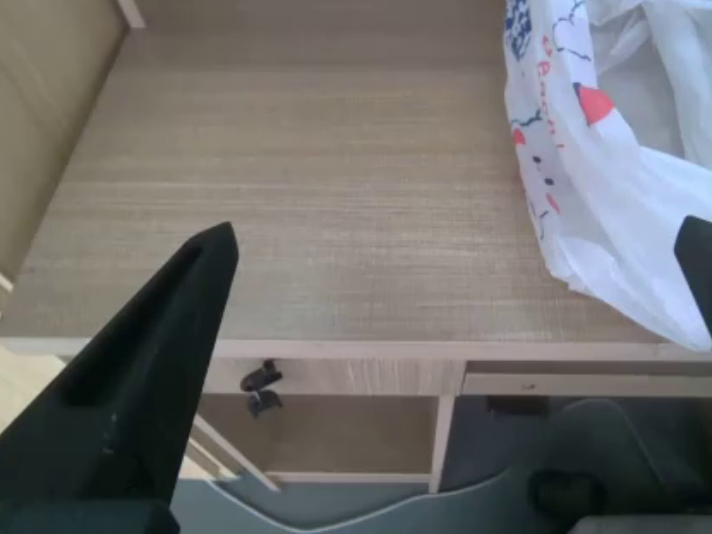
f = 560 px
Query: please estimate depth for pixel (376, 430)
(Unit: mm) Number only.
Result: 867
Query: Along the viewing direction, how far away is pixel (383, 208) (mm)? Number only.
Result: 398
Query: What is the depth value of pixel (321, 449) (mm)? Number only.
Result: 858
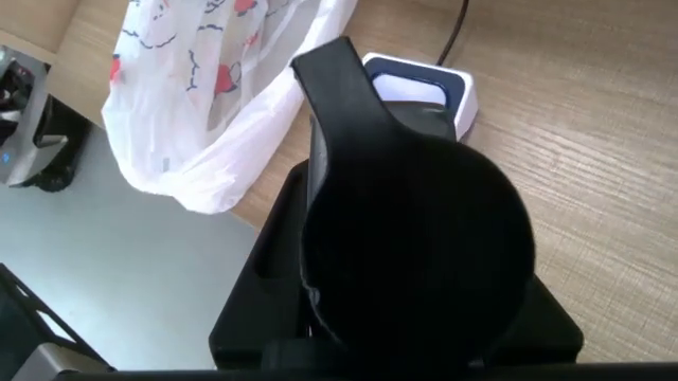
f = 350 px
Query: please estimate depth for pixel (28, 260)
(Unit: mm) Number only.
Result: 1577
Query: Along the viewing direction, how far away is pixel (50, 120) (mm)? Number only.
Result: 1402
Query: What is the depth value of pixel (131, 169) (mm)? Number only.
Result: 310
